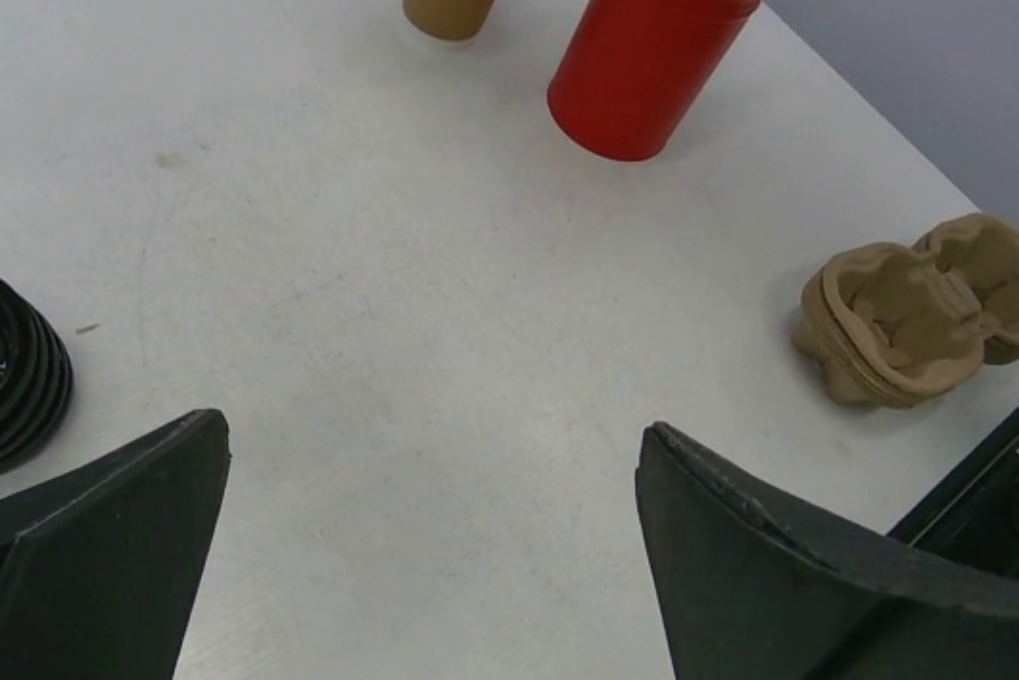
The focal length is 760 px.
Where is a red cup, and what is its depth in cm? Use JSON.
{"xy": [657, 29], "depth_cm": 48.7}
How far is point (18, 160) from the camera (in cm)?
44.8
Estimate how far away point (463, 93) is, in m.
0.575
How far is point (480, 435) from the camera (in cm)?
43.7
